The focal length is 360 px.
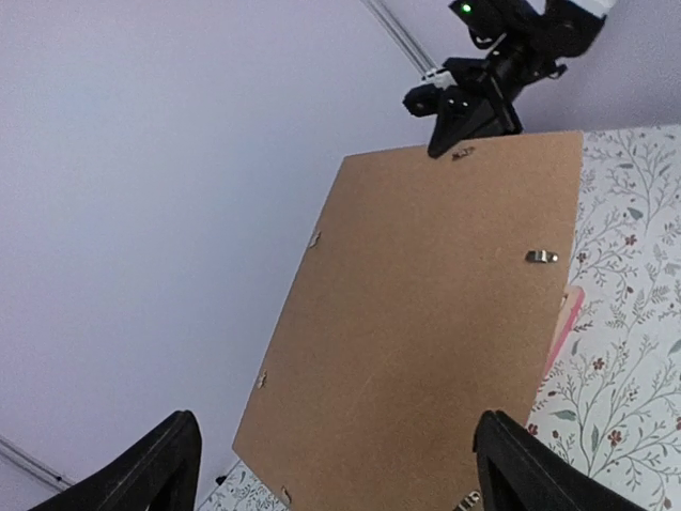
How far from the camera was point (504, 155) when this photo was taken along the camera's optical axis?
0.964ft

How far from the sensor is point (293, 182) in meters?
0.66

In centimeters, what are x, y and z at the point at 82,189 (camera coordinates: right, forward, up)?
(-41.9, 48.5, 10.6)

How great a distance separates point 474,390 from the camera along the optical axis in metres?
0.23

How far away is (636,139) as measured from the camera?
456 millimetres

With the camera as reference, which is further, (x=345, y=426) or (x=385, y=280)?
(x=385, y=280)

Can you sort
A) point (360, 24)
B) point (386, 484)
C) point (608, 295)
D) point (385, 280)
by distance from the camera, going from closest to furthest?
1. point (386, 484)
2. point (385, 280)
3. point (608, 295)
4. point (360, 24)

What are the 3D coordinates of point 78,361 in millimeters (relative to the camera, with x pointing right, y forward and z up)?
(-453, 501, -186)

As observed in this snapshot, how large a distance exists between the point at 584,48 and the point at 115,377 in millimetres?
809

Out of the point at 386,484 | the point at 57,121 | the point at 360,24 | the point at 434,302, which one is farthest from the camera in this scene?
the point at 360,24

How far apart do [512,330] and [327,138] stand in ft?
1.81

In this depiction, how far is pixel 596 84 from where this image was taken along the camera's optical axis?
0.51 meters

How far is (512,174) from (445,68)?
17.7 centimetres

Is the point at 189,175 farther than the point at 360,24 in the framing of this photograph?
No

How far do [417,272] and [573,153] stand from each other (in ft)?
0.55

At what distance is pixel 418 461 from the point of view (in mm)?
230

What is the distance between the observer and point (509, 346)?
0.740 feet

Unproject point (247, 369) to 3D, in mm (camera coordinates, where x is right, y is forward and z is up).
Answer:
(-175, 650, -215)

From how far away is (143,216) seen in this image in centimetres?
54.1

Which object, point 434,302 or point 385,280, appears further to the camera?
point 385,280

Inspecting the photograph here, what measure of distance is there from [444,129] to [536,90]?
0.45 metres

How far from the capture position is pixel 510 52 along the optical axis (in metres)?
0.32

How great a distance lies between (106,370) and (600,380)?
2.376 ft
